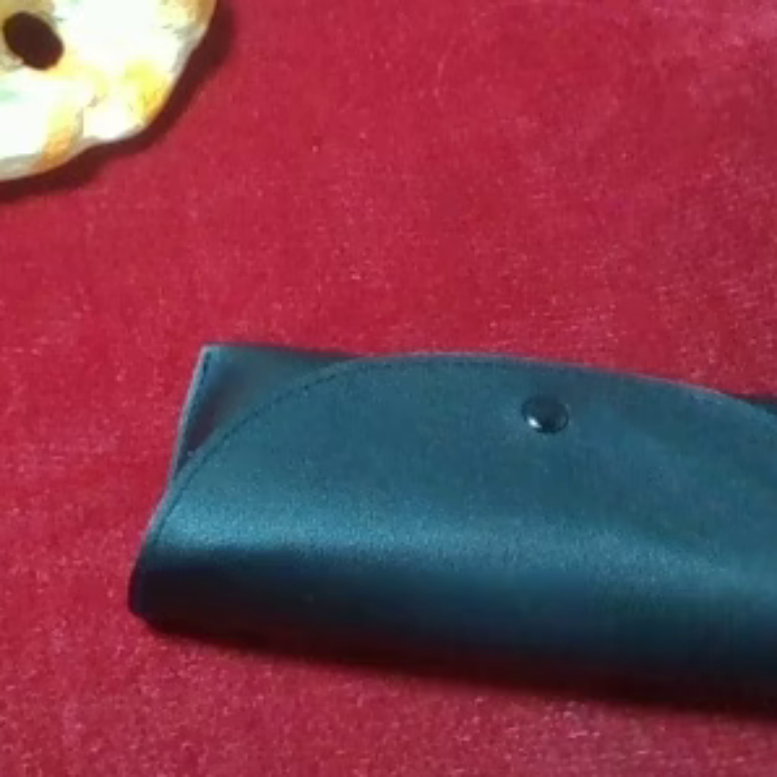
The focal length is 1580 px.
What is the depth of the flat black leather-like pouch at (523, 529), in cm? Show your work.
Physical span ~ 6.8 cm
Edge pixels: (506, 674), (544, 363)
Apparent span = sqrt((544 - 506)**2 + (674 - 363)**2) = 313 px
Depth = focal length * physical span / apparent span = 1580 * 6.8 / 313 = 34.3 cm
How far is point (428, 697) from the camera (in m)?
0.348
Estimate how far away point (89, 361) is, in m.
0.394
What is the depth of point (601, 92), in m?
0.431
